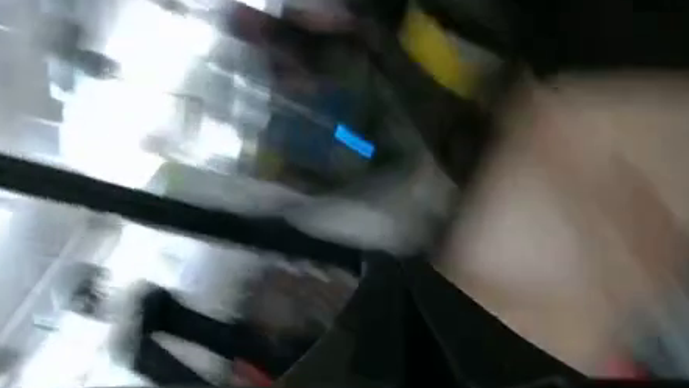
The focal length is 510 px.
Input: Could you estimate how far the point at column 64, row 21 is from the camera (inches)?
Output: Approximately 118.3 in.
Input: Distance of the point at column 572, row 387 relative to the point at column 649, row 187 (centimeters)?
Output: Approximately 31.0 cm.
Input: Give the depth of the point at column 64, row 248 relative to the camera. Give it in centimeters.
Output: Approximately 339.1 cm.
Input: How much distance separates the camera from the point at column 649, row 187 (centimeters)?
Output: Approximately 30.0 cm.
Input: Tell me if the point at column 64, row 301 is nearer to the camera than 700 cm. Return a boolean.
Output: True
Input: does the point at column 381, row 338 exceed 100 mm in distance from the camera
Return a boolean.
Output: False
